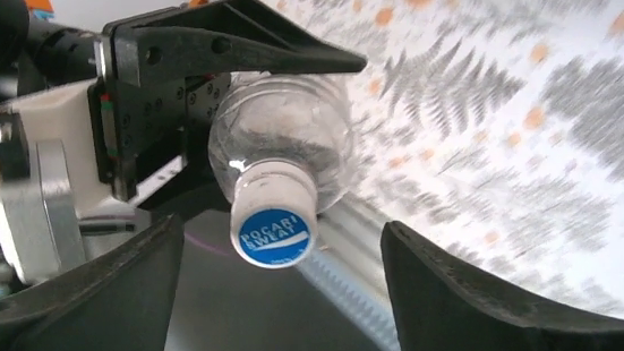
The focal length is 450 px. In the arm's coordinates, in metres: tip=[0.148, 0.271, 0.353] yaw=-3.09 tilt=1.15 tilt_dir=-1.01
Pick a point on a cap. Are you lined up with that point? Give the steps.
Cap: pixel (275, 194)
Going straight down, the gripper lands at: (281, 227)
Error right in the image ≈ 0.001 m
Error up in the image ≈ 0.012 m
Image right, in the arm's axes = (cos(yaw), sin(yaw)) = (cos(-3.09), sin(-3.09)) = (-0.999, -0.052)
Image up, in the arm's axes = (-sin(yaw), cos(yaw)) = (0.052, -0.999)
Move = error right × image right + error up × image up = 0.001 × (-0.999, -0.052) + 0.012 × (0.052, -0.999) = (0.000, -0.012) m
New position = tip + move = (0.148, 0.271) + (0.000, -0.012) = (0.148, 0.259) m
Length of the move = √(0.000² + (-0.012)²) = 0.012 m
Lined up (within 0.02 m)? 0.012 < 0.02, so yes
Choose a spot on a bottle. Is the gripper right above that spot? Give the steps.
Bottle: pixel (280, 138)
Going straight down, the gripper lands at: (281, 227)
Error right in the image ≈ -0.023 m
Error up in the image ≈ 0.034 m
Image right, in the arm's axes = (cos(yaw), sin(yaw)) = (cos(-3.09), sin(-3.09)) = (-0.999, -0.052)
Image up, in the arm's axes = (-sin(yaw), cos(yaw)) = (0.052, -0.999)
Move = error right × image right + error up × image up = -0.023 × (-0.999, -0.052) + 0.034 × (0.052, -0.999) = (0.025, -0.033) m
New position = tip + move = (0.148, 0.271) + (0.025, -0.033) = (0.173, 0.238) m
Length of the move = √(0.025² + (-0.033)²) = 0.041 m
Lined up (within 0.02 m)? 0.041 ≥ 0.02, so no
